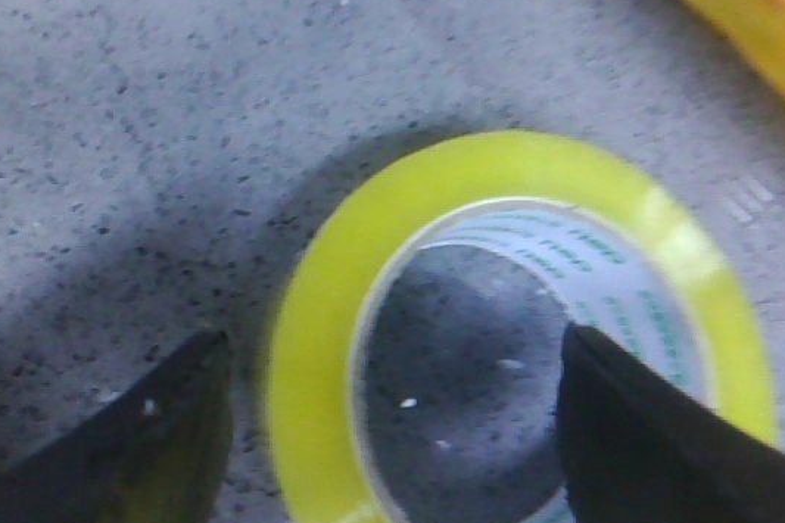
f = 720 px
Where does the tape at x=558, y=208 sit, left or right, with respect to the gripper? right
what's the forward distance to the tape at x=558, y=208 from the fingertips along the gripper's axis 50 millimetres
